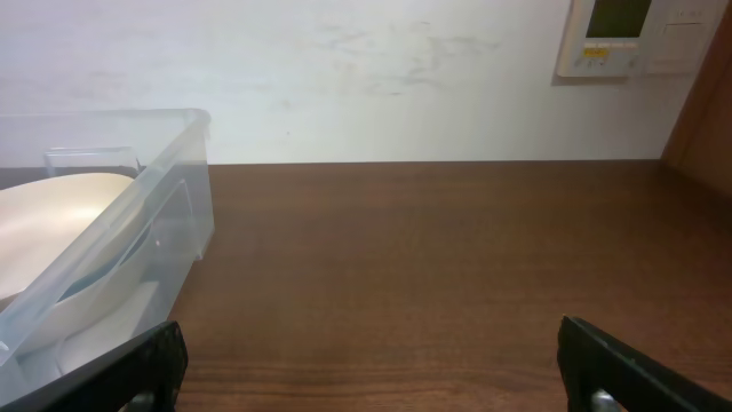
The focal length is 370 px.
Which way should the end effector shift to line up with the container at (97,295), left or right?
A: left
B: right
A
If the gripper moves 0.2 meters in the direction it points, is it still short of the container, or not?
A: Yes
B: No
B
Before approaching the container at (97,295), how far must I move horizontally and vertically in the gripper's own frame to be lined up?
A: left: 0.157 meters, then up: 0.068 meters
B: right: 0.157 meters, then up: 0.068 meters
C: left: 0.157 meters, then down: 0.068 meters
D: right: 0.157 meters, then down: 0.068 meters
C
